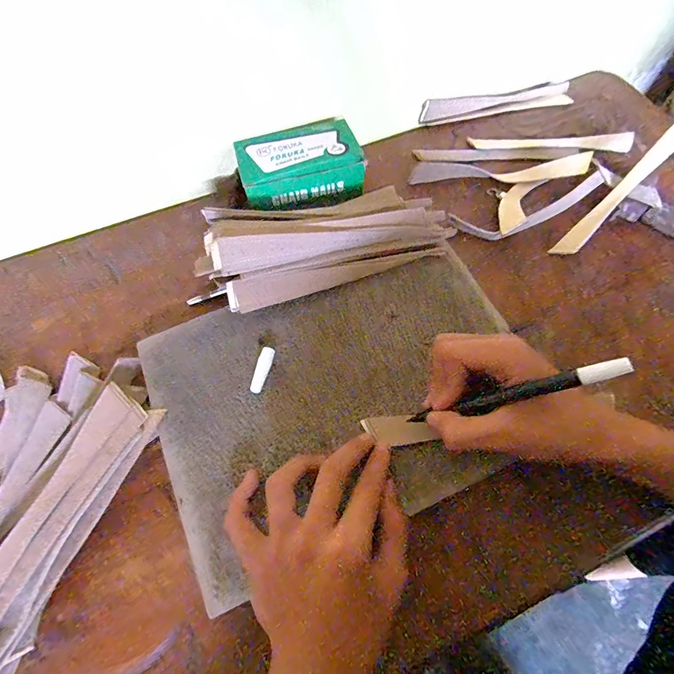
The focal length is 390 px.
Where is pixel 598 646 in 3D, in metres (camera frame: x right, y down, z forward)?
(0.389, 0.459, 0.574)

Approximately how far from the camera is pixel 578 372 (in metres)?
0.210

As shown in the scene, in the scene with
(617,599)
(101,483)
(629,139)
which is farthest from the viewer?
(617,599)

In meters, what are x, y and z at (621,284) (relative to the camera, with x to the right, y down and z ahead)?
(0.273, -0.051, 0.371)

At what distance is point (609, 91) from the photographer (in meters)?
0.494

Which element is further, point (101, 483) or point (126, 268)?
point (126, 268)

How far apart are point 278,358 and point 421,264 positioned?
154 mm

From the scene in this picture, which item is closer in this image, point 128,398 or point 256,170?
point 128,398

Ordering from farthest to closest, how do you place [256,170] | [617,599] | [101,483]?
[617,599], [256,170], [101,483]

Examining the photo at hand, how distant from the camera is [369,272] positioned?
1.119 feet

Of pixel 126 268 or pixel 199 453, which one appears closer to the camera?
pixel 199 453

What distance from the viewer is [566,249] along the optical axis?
1.239ft

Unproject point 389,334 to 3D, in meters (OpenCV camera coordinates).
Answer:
(0.045, -0.002, 0.329)

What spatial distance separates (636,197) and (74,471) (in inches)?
21.78

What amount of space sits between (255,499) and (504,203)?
0.367m

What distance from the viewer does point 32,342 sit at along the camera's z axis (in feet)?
1.114

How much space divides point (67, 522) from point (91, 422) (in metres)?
0.069

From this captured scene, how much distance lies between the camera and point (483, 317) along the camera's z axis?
33.1 cm

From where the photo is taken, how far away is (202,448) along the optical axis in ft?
0.935

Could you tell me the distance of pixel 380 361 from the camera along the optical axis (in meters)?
0.320

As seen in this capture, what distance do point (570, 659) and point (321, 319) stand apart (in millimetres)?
645

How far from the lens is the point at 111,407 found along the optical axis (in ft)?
0.964
